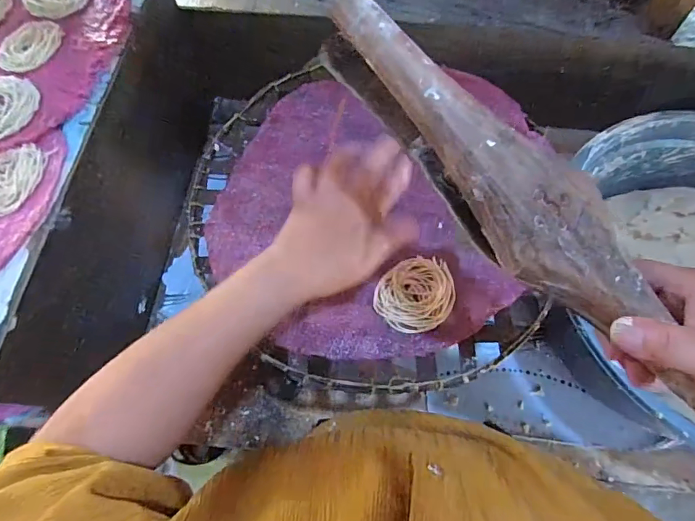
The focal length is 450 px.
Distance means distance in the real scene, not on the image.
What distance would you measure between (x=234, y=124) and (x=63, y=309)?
260 millimetres

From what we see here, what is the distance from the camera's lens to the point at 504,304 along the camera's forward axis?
0.414 m

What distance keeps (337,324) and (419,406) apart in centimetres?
23.1

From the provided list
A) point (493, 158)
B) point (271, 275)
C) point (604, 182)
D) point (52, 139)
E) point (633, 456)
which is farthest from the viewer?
point (604, 182)

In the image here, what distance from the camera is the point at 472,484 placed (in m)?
0.284

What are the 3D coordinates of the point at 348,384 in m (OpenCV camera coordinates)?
(0.002, 0.106, 0.392)

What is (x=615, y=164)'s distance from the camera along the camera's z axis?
59.0cm

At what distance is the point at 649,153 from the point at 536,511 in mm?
532

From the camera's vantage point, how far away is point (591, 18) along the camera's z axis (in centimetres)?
71.3

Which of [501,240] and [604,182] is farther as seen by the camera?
[604,182]

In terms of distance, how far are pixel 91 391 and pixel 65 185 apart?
0.233 m

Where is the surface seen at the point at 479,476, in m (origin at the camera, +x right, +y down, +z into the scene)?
(0.086, 0.138, 0.292)

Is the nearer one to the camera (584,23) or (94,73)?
(94,73)

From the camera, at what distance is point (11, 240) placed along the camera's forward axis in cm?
42.3

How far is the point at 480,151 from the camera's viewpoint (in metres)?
0.231

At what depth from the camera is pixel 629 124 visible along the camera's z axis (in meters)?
0.541

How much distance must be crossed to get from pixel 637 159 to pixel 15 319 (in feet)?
2.430

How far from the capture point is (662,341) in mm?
224

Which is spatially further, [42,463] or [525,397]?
[525,397]

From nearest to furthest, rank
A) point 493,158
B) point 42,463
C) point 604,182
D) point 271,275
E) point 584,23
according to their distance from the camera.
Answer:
point 493,158 < point 42,463 < point 271,275 < point 604,182 < point 584,23

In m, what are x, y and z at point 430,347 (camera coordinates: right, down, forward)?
(0.075, 0.078, 0.405)

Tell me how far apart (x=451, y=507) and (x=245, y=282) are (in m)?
0.202

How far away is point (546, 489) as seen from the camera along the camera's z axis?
0.931ft
